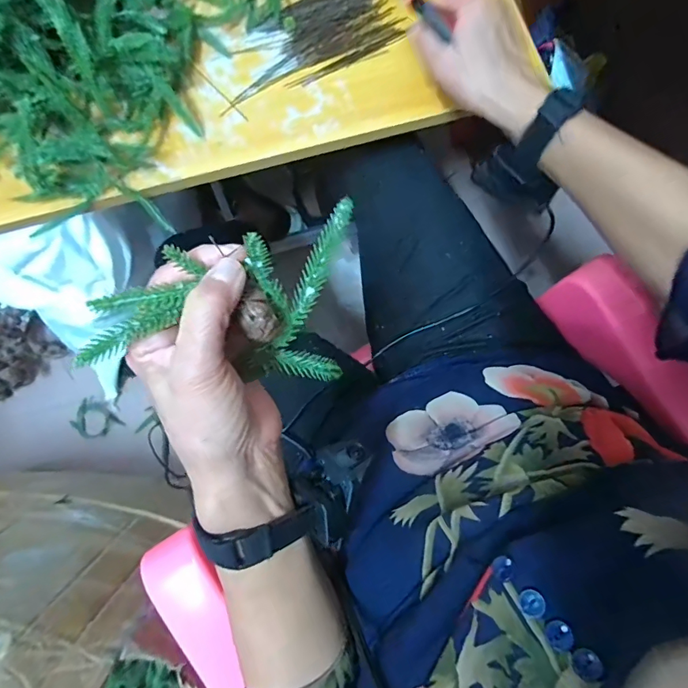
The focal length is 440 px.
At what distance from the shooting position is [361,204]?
53.2 cm

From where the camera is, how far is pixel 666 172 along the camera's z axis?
0.968 ft

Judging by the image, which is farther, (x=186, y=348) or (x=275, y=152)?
(x=275, y=152)

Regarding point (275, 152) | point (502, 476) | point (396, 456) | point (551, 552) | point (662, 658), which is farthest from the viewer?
point (275, 152)

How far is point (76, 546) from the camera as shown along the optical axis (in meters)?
0.508

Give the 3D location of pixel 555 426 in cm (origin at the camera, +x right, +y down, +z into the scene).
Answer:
(14.7, 5.8, 30.1)

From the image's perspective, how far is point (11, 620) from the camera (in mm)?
398

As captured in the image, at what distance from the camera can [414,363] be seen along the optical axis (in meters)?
0.469

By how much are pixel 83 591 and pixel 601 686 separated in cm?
47.1

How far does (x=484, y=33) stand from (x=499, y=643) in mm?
406

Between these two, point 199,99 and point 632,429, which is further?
point 199,99

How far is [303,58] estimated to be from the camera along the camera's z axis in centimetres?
47.0

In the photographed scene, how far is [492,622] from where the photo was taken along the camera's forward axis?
20.6cm

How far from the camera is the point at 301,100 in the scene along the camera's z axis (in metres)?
0.456

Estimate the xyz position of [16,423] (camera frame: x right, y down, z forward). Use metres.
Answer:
(-0.615, 0.150, 0.845)

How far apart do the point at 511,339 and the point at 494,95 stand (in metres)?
0.222

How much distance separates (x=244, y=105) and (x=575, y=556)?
0.480 m

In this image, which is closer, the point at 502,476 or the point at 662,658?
the point at 662,658

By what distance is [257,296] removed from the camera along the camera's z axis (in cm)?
22.5

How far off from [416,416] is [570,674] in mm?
189

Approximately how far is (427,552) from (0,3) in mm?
535

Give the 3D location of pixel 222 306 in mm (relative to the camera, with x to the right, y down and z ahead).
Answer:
(-55, -17, 202)

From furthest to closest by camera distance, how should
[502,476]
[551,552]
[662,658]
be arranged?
[502,476], [551,552], [662,658]
